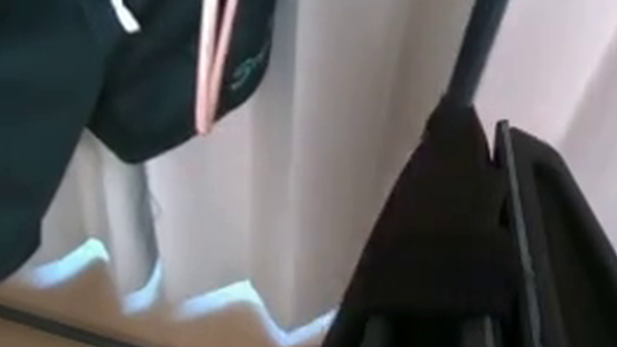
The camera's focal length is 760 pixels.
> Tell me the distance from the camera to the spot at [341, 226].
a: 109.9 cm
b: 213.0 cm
a
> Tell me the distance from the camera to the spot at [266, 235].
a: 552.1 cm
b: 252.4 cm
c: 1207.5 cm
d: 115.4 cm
d
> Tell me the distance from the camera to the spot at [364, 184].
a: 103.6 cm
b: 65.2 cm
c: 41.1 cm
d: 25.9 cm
a
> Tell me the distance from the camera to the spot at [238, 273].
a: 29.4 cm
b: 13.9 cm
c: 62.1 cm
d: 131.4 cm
d
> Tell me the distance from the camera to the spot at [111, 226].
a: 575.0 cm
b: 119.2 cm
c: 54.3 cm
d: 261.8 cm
b
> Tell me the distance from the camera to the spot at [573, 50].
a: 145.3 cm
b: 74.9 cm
b
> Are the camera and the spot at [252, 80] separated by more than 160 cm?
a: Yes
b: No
b
